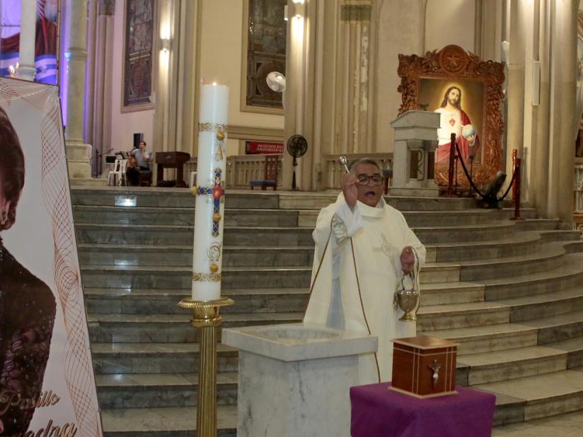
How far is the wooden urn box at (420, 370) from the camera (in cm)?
290.8
